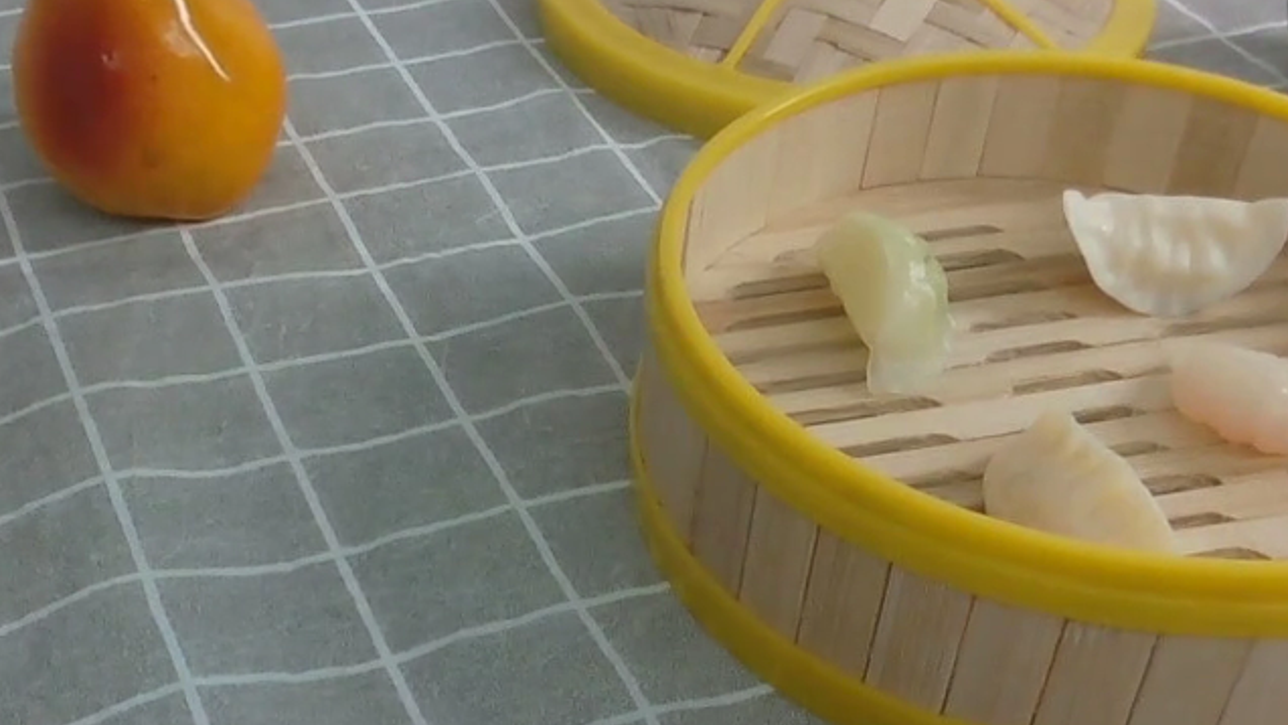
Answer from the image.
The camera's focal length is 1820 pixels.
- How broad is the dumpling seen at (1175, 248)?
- 0.030 m
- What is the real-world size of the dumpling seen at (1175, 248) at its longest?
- 0.049 m
